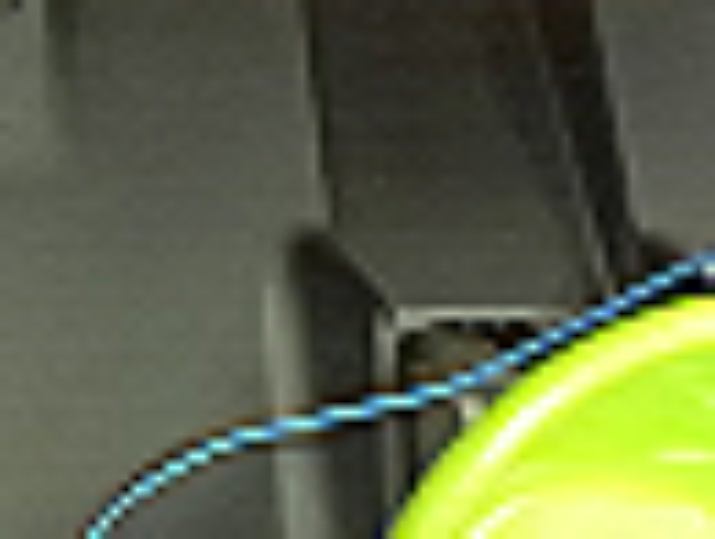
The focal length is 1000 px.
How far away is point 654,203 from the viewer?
2.023 ft

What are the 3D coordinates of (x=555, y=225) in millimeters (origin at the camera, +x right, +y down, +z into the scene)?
(107, -24, 597)

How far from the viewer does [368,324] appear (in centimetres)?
46.6

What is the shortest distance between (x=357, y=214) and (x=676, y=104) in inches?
9.07

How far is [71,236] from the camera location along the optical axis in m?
0.439

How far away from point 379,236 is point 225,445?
153 mm

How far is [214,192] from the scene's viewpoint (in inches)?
18.68

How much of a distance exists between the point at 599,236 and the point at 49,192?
1.060ft

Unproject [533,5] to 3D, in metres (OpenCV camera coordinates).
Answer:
(0.101, -0.158, 0.638)

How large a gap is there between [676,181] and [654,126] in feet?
0.113

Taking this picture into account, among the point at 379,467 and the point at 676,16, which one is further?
the point at 676,16

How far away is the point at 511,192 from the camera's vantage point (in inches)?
23.13

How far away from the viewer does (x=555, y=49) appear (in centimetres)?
63.1

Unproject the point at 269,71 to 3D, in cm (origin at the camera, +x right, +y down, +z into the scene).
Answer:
(-4.4, -9.7, 49.5)

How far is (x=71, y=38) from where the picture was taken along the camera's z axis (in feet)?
1.494

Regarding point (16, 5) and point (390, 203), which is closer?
point (16, 5)

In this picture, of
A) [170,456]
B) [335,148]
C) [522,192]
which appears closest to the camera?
[170,456]

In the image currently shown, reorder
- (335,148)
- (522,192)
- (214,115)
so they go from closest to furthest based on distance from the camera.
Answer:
(214,115)
(335,148)
(522,192)

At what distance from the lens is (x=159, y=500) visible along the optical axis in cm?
40.7

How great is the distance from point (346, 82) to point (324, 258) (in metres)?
0.120

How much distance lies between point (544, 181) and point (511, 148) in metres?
0.027

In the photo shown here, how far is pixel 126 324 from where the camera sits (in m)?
0.439

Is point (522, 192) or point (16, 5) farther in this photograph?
point (522, 192)
